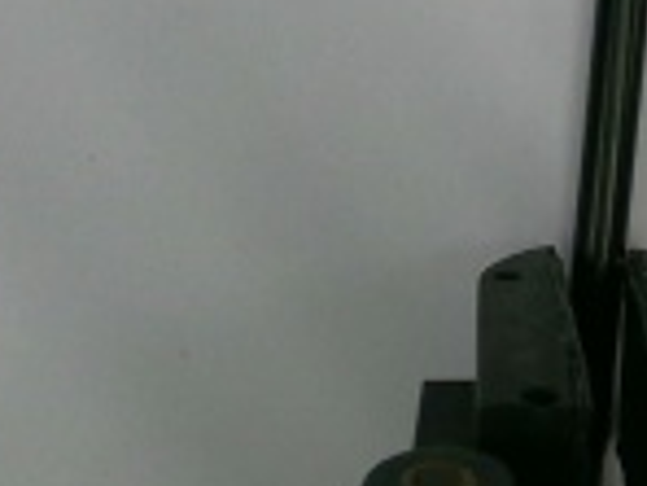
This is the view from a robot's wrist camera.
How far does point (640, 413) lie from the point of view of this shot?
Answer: 7.9 cm or so.
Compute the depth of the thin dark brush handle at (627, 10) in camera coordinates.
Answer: The depth is 10.0 cm.
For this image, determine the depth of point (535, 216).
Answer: Close to 10.6 cm.
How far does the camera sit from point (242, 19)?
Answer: Looks like 11.0 cm.
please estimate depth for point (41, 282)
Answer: The depth is 11.8 cm.
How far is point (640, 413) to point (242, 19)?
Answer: My estimate is 6.2 cm.
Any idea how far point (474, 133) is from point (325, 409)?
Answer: Best guess: 3.6 cm.
